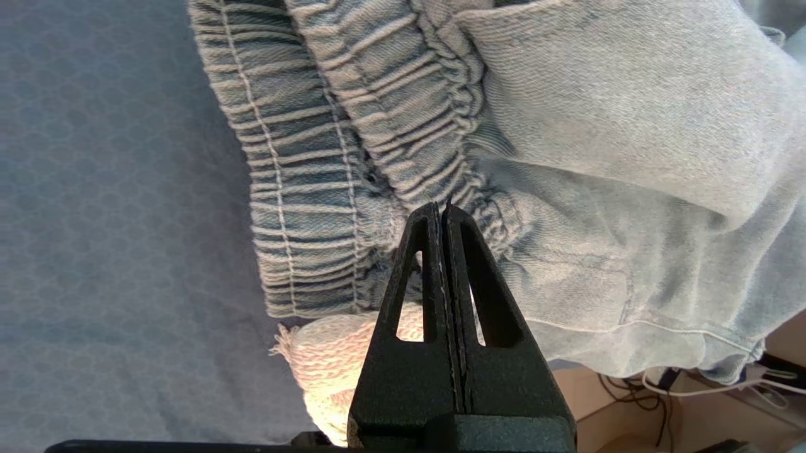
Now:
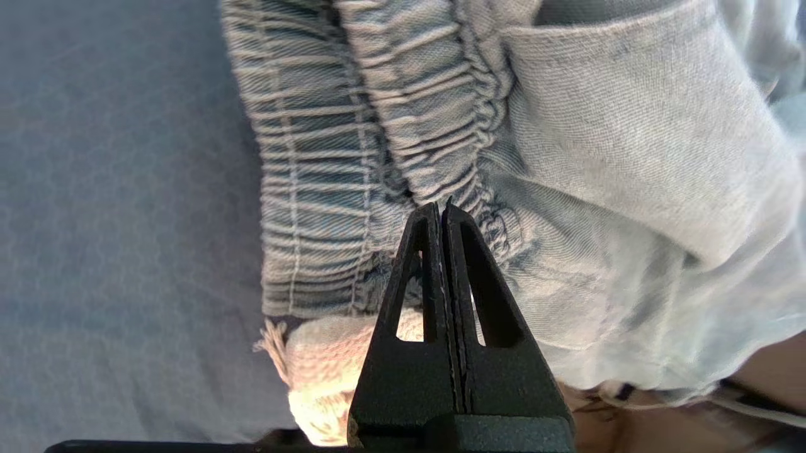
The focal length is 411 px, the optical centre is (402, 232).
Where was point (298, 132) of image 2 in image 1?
[279, 137]
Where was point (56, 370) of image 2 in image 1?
[83, 384]
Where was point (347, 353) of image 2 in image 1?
[349, 349]
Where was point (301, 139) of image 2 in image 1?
[283, 143]
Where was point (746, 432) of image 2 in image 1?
[803, 413]
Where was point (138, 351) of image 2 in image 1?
[158, 362]
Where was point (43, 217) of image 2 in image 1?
[58, 239]
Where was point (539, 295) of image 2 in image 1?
[550, 280]
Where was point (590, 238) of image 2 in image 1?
[595, 215]
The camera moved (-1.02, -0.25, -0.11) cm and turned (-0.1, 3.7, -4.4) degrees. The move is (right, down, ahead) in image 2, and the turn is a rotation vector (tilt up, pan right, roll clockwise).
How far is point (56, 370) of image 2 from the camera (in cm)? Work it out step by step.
Same point in image 1: (83, 384)
Lens distortion: small
Without the rotation = (83, 384) rotated by (0.1, -3.7, 4.4) degrees = (27, 364)
Shift in x = 27 - 56 = -29 px
Pixels from centre = 27 - 402 = -375 px
Depth = (focal length * move right - pixels from centre * move ahead) / shift = (411 * (-1.02) - (-375) * (-0.11)) / (-29) = (-419.22 - 41.25) / (-29) = -460.47 / (-29) = 15.9 cm
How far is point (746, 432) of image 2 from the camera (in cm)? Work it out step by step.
Same point in image 1: (803, 413)
Lens distortion: small
Without the rotation = (803, 413) rotated by (0.1, -3.7, 4.4) degrees = (740, 429)
Shift in x = 740 - 746 = -6 px, too small to triangulate
Depth ≈ 92.0 cm
